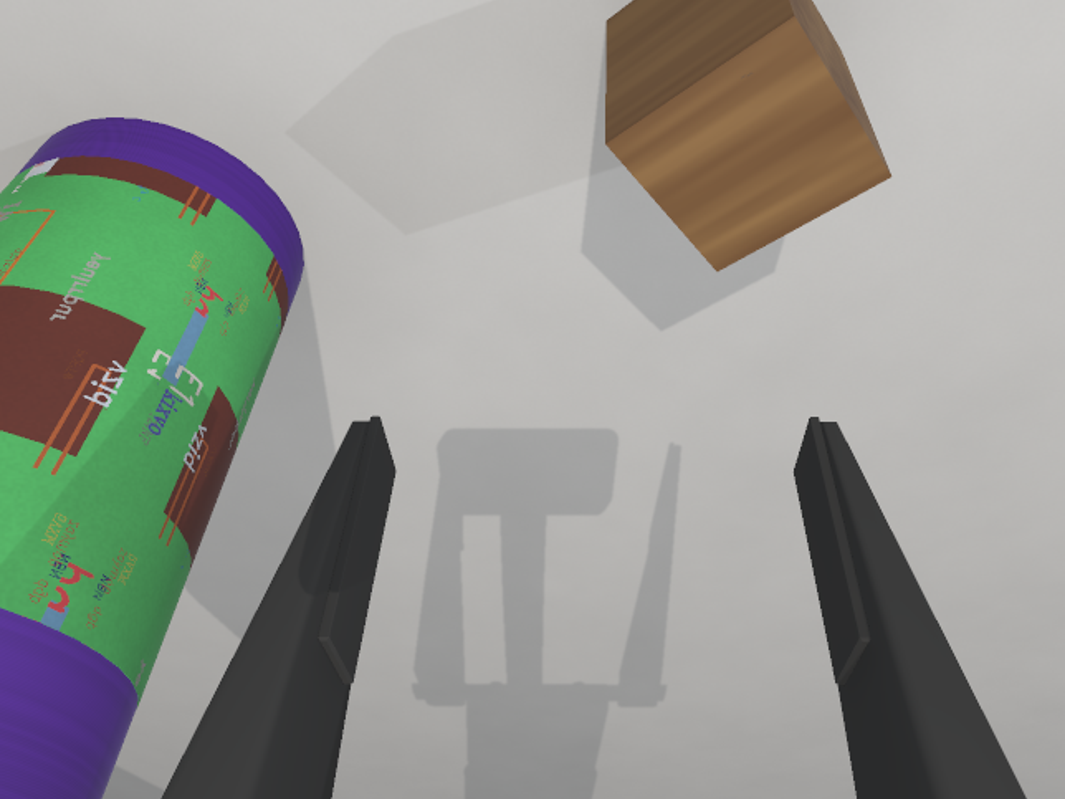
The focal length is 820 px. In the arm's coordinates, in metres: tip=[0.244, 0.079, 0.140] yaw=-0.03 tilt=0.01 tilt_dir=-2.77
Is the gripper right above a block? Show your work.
Block: at (736, 100)
Where the gripper would land: (599, 147)
Gap right in the image ~ 0.021 m
Gap up in the image ~ 0.036 m
Image right, in the arm's axes = (cos(yaw), sin(yaw)) = (cos(-0.03), sin(-0.03)) = (1.000, -0.030)
Image up, in the arm's axes = (-sin(yaw), cos(yaw)) = (0.030, 1.000)
Move = gap right * image right + gap up * image up = 0.021 * (1.000, -0.030) + 0.036 * (0.030, 1.000) = (0.022, 0.035) m
New position = tip + move = (0.244, 0.079) + (0.022, 0.035) = (0.266, 0.114) m
Length of the move = sqrt(0.022**2 + 0.035**2) = 0.041 m
Lined up (within 0.02 m)? 0.041 >= 0.02, so no
